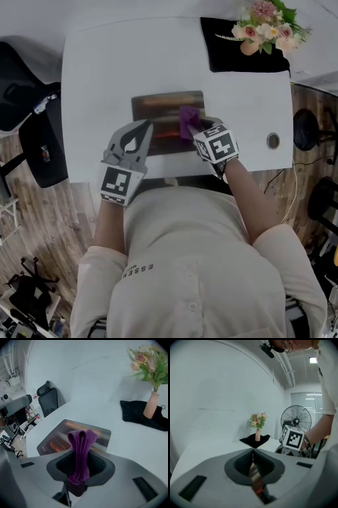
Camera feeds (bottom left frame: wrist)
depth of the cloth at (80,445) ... 9.5 cm
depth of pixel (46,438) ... 18.9 cm
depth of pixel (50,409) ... 72.2 cm
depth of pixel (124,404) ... 23.1 cm
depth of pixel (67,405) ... 46.2 cm
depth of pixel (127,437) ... 12.6 cm
